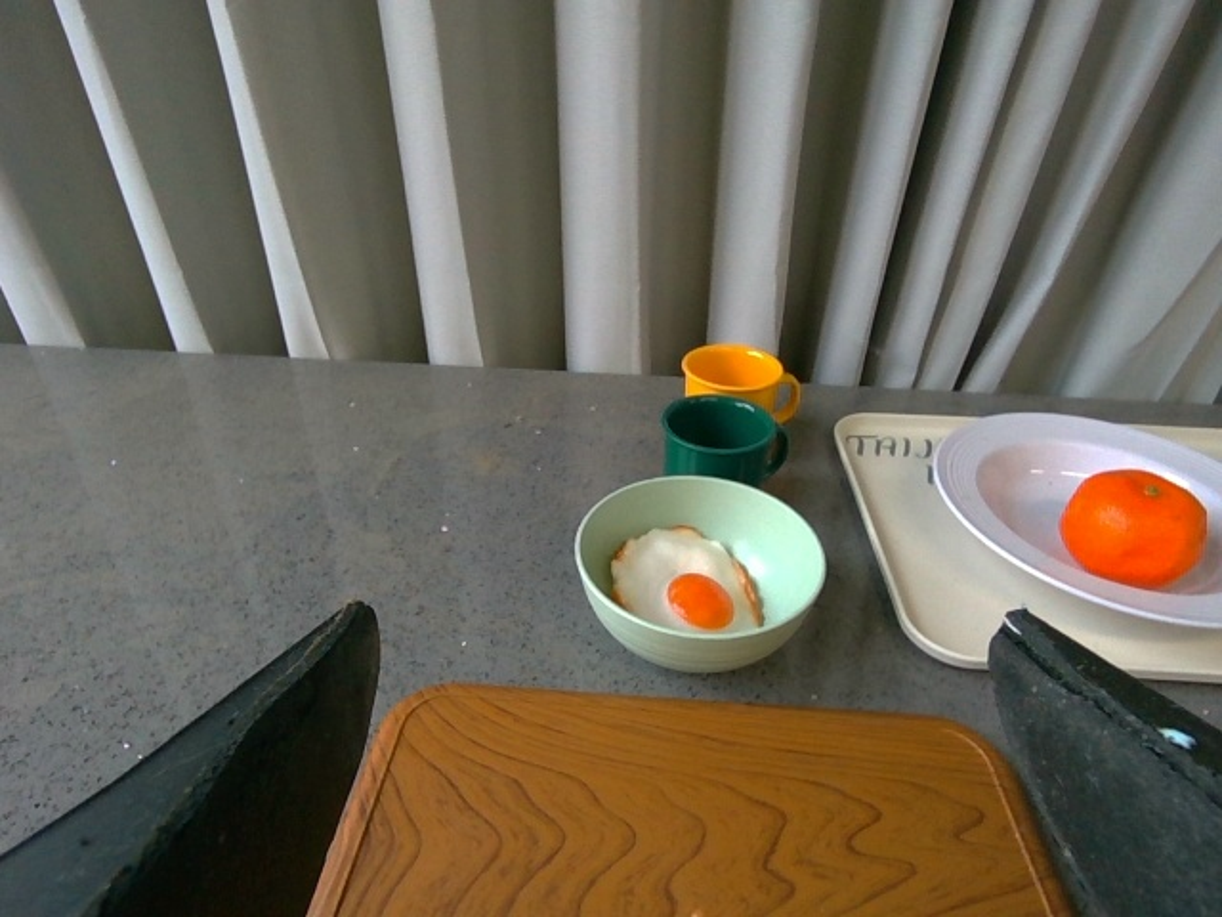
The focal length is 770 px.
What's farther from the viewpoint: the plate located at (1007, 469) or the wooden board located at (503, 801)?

the plate

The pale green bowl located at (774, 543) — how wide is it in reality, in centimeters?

12 centimeters

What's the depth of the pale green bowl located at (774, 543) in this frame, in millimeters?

436 millimeters

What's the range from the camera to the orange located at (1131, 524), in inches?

17 inches

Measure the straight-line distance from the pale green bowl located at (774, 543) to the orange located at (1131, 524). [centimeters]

20 centimeters

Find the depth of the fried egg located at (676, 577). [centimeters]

42 centimeters

